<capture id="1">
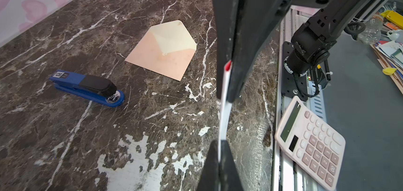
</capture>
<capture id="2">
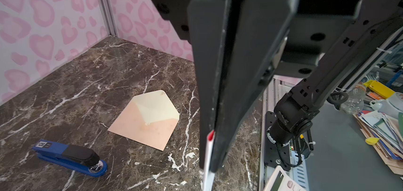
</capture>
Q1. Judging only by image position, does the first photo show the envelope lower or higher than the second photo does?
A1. higher

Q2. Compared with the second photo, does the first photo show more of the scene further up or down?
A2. down

